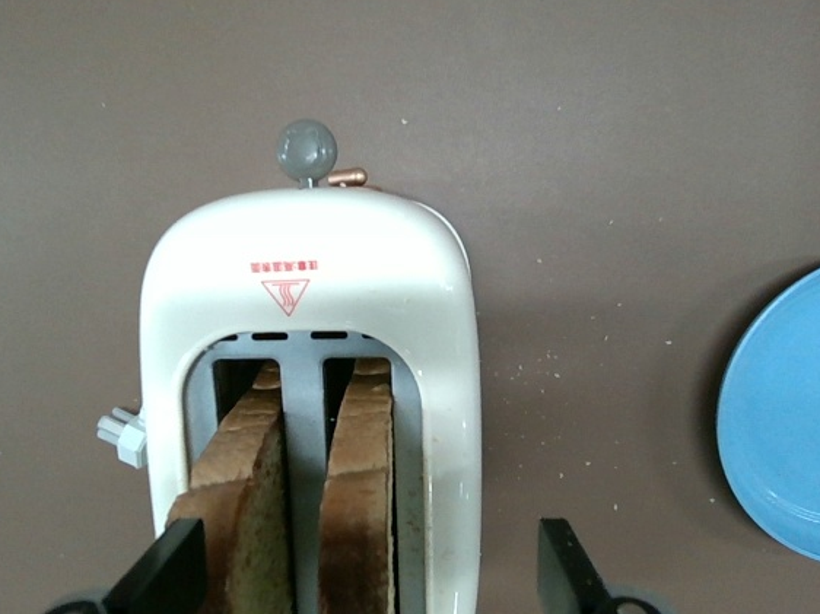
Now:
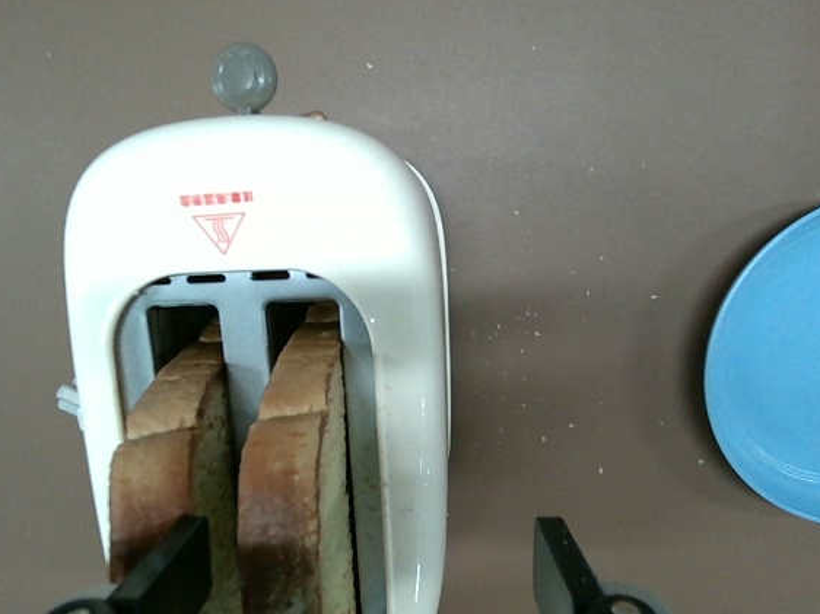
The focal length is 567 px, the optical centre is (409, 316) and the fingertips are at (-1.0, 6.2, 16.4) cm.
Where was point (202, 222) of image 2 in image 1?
[269, 287]
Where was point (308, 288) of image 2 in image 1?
[363, 347]
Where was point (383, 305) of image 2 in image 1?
[431, 365]
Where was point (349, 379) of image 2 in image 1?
[397, 431]
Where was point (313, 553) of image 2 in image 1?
[384, 601]
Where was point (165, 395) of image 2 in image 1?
[227, 447]
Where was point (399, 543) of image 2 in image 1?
[440, 582]
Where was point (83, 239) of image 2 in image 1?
[160, 298]
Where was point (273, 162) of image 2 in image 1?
[336, 234]
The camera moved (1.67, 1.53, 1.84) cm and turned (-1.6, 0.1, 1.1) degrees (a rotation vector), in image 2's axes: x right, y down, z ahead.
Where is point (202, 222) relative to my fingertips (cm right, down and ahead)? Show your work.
Same point in image 1: (269, 287)
Lens distortion: small
With the camera's turn undone = (269, 287) rotated by (1.6, -0.1, -1.1) degrees = (267, 274)
Parallax in x = 267 − 202 = 65 px
Pixels from centre = 267 − 409 = -142 px
Depth = (focal length × move right − pixels from centre × move ahead) ÷ parallax = (567 × 1.67 − (-142) × 1.84) ÷ 65 = (946.89 − (-261.28)) ÷ 65 = 1208.17 ÷ 65 = 18.6 cm
Right of the camera = (x − centre x) × depth ÷ focal length = (202 − 409) × 18.6 ÷ 567 = -6.8 cm
Down from the camera = (y − centre y) × depth ÷ focal length = (222 − 316) × 18.6 ÷ 567 = -3.1 cm
Offset = (right, down, depth) − fingertips = (-6.8, -3.1, 18.6) − (-1.0, 6.2, 16.4) = (-5.8, -9.3, 2.2) cm
Between the fingers? no
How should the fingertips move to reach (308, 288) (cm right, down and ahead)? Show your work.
Same point in image 1: (363, 347)
Lens distortion: small
With the camera's turn undone = (363, 347) rotated by (1.6, -0.1, -1.1) degrees = (363, 332)
Parallax in x = 363 − 308 = 55 px
Pixels from centre = 363 − 409 = -46 px
Depth = (focal length × move right − pixels from centre × move ahead) ÷ parallax = (567 × 1.67 − (-46) × 1.84) ÷ 55 = (946.89 − (-84.64)) ÷ 55 = 1031.53 ÷ 55 = 18.8 cm
Right of the camera = (x − centre x) × depth ÷ focal length = (308 − 409) × 18.8 ÷ 567 = -3.3 cm
Down from the camera = (y − centre y) × depth ÷ focal length = (288 − 316) × 18.8 ÷ 567 = -0.9 cm
Offset = (right, down, depth) − fingertips = (-3.3, -0.9, 18.8) − (-1.0, 6.2, 16.4) = (-2.3, -7.1, 2.4) cm
Between the fingers? no
